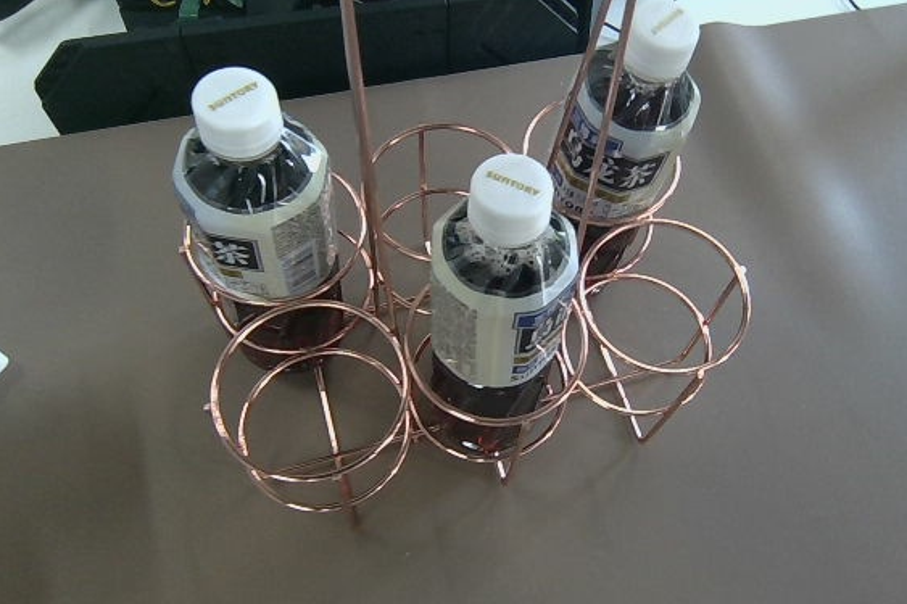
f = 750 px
Am I right that the white cap near 236,103 is wider than 0.04 meters?
[A] Yes
[B] No
Answer:
B
depth from camera for the white cap near 236,103
[A] 0.273 meters
[B] 0.143 meters
[C] 1.004 meters
[D] 0.524 meters
Answer:
A
